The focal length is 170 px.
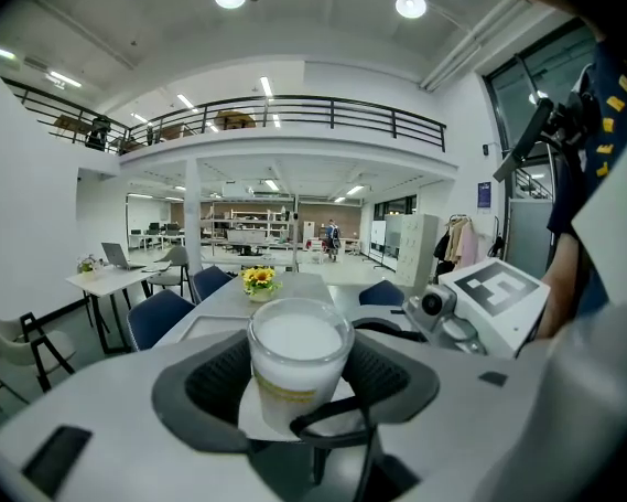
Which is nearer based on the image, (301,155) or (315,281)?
(315,281)

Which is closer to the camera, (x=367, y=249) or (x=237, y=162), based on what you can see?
(x=237, y=162)

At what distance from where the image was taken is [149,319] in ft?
1.520

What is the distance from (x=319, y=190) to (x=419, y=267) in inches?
149.43

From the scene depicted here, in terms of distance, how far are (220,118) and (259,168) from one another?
1537 millimetres

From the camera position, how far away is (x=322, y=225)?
19.866ft

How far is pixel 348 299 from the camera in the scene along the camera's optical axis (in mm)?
3000

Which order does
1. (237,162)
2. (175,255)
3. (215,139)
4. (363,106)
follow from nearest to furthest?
(175,255), (215,139), (363,106), (237,162)

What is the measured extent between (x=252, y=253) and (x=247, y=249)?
0.597ft

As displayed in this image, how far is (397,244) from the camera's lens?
4.898 metres

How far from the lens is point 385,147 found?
103.42 inches

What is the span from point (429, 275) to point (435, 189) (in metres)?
2.053

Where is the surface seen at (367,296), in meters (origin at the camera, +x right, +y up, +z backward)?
(0.374, -0.310, -1.109)

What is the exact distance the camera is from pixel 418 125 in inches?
109.46

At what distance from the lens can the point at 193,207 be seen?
259.3 centimetres

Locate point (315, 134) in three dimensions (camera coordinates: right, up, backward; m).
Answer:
(0.068, 1.988, -2.498)

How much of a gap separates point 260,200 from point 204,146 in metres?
1.537

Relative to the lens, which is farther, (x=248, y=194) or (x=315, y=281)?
(x=248, y=194)

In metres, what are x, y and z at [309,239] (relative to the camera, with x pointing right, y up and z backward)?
(-0.149, 0.381, -5.687)

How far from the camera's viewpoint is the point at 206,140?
2.320 metres

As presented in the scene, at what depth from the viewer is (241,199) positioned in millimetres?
2807

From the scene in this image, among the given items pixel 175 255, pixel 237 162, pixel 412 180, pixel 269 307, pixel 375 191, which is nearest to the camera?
pixel 269 307

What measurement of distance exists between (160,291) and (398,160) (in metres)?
3.625
